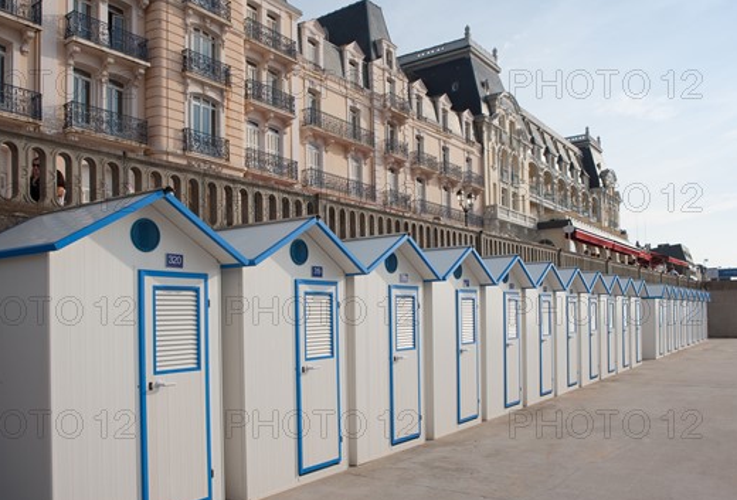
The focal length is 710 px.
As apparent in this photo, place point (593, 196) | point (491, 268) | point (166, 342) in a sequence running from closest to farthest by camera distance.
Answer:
point (166, 342) → point (491, 268) → point (593, 196)

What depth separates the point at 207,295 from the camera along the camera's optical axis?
283 inches

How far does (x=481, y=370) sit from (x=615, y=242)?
4298 cm

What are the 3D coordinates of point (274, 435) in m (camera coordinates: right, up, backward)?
(-1.04, -2.05, -7.88)

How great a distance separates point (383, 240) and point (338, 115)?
26.6 metres

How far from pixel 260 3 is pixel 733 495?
27.7 m

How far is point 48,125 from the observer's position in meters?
22.0

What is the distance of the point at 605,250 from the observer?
58.0m

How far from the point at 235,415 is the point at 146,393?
1358 mm

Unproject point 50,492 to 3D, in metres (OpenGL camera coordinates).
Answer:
(-2.49, -1.90, -5.58)

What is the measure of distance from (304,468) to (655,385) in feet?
42.9

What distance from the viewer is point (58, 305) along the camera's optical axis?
5.74 metres

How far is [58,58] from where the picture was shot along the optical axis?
22636 millimetres

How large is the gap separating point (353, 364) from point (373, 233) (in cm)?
434

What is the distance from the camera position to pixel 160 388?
6.60m

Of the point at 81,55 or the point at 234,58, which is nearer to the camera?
the point at 81,55

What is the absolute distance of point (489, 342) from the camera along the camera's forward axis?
42.8 ft

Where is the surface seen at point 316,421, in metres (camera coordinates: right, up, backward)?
(-0.62, -2.05, -8.54)

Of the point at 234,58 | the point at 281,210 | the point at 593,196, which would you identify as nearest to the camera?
the point at 281,210

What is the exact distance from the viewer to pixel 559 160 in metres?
64.4

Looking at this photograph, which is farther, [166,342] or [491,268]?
[491,268]

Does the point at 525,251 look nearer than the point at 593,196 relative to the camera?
Yes

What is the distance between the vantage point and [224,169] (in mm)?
27900
